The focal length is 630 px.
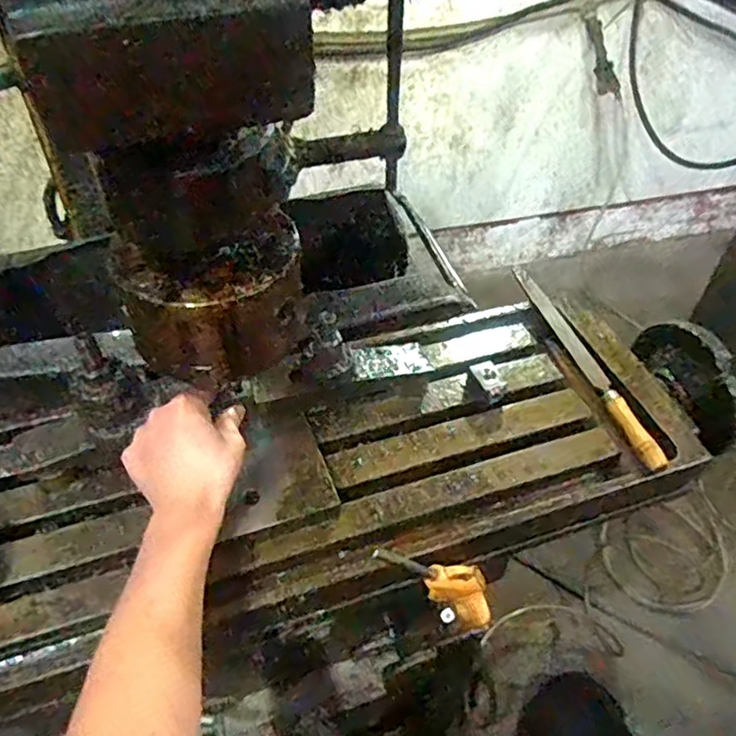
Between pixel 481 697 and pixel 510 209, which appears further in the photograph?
pixel 510 209

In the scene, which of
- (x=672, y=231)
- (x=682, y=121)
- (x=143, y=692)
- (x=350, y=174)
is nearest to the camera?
(x=143, y=692)

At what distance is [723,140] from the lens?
6.666 ft

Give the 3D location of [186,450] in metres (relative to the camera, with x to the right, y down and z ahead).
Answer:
(-0.128, 0.059, 0.444)

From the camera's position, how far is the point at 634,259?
7.186 feet

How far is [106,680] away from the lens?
30.0 centimetres

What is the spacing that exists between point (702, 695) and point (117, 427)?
1351mm

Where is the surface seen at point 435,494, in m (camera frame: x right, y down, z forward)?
(0.055, 0.104, 0.515)

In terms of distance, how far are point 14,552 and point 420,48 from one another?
1.514 metres

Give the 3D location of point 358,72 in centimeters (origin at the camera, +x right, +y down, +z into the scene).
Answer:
(-2.3, -71.6, 151.7)

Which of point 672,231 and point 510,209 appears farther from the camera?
point 672,231

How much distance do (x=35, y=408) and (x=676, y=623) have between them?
4.426 ft

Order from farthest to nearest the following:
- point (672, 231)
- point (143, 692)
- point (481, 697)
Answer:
point (672, 231)
point (481, 697)
point (143, 692)

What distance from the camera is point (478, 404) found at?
1.950 feet

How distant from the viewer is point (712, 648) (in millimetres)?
1332

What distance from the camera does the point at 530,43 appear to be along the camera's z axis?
1636mm

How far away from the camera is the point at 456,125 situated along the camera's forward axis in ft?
5.744

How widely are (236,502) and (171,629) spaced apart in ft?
0.486

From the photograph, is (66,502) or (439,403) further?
(439,403)

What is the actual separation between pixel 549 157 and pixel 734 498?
1.108 metres

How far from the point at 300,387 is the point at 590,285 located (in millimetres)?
1887

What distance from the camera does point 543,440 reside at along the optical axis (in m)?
0.564

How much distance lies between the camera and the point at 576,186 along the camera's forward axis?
206.5 cm
